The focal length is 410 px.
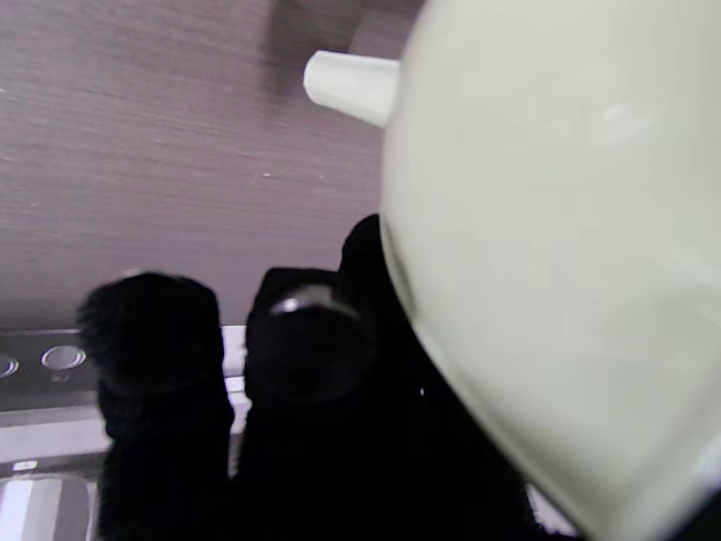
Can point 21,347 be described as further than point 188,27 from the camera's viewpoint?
Yes

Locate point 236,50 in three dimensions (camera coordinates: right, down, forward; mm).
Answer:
(-36, -63, 115)

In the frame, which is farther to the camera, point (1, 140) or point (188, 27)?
point (1, 140)

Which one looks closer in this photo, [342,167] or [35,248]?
[342,167]

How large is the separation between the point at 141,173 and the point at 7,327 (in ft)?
0.772

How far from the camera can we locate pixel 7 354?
0.309 m

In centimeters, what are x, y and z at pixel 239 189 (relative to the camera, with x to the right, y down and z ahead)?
(-5.3, -3.5, 17.7)

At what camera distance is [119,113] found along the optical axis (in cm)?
12.9

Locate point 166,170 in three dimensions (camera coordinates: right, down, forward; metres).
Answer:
(-0.077, -0.039, 0.158)

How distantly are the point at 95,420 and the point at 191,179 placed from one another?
0.249m

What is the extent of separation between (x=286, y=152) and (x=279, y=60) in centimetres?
4.2

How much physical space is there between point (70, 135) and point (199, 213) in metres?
0.063

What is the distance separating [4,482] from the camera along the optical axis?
0.894 ft

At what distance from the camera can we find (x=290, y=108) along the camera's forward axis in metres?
0.139

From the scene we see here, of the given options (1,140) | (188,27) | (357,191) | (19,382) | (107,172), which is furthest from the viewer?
(19,382)

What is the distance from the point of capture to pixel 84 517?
280 mm

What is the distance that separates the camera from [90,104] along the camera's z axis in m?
0.124

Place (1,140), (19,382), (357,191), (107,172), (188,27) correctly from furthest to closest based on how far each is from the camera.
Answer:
(19,382) > (357,191) > (107,172) > (1,140) > (188,27)

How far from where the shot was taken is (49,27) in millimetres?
101

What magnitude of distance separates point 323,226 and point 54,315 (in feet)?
0.699

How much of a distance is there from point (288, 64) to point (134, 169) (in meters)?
0.077

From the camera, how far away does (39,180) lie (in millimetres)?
153

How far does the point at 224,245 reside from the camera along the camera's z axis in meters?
0.222
